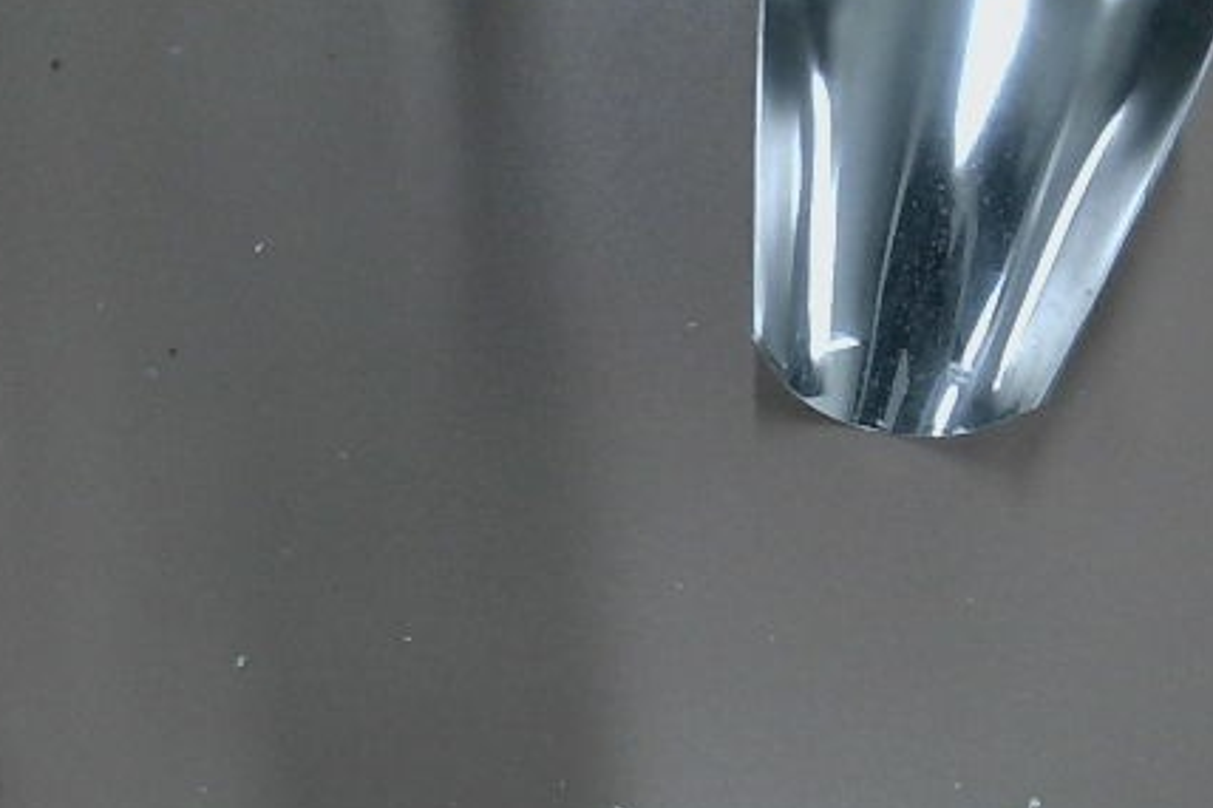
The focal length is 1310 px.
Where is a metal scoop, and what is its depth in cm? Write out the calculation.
Location: (982, 143)
Edges: (755, 178), (1157, 178)
Size in pixels = 1157 - 755 = 402 px
Real size ~ 9.0 cm
Depth = focal length * real size / size in pixels = 1310 * 9.0 / 402 = 29.3 cm
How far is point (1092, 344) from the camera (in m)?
0.317
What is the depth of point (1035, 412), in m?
0.319
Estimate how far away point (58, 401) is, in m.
0.332
